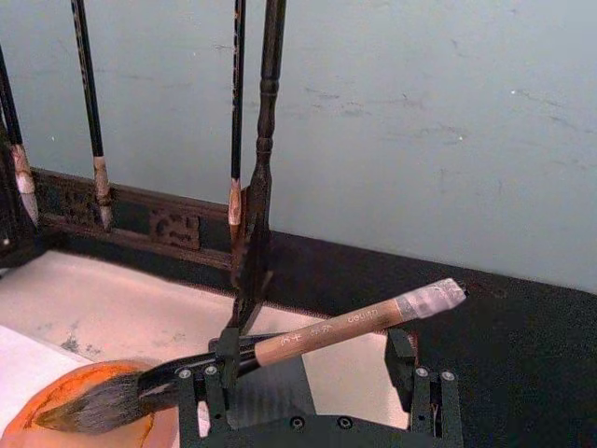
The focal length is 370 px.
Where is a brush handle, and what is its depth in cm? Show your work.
Pixel: (423, 302)
Endpoints: (256, 358), (461, 289)
Span in pixels = √((461 − 256)² + (358 − 289)²) = 216 px
Actual span ≈ 11.4 cm
Distance from the camera = focal length × actual span ÷ span in pixels = 370 × 11.4 ÷ 216 = 19.5 cm
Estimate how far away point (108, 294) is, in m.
0.348
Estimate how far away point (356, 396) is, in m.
0.271
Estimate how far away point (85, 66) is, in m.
0.264
